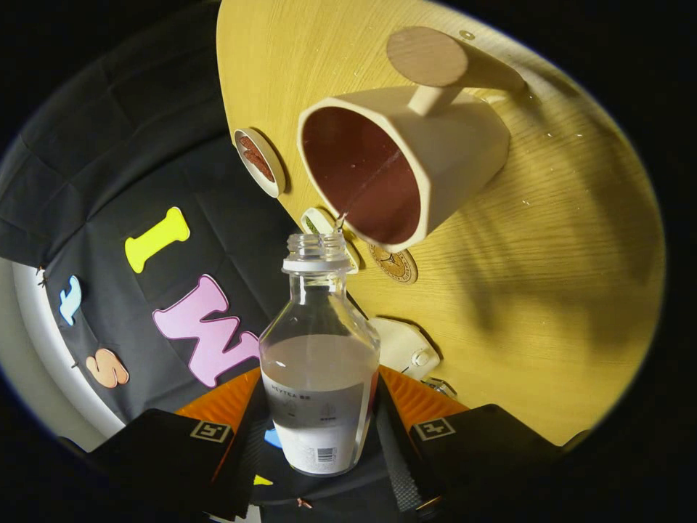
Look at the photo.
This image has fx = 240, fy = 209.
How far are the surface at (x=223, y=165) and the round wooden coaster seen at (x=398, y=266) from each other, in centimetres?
about 82.9 centimetres
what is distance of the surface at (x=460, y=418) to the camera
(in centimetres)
about 6.6 centimetres
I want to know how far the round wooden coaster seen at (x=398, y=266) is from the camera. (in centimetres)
about 35.3 centimetres
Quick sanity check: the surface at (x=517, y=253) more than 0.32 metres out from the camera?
no
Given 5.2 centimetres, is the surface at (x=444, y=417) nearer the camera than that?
no
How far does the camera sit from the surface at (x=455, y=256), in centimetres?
about 24.3 centimetres
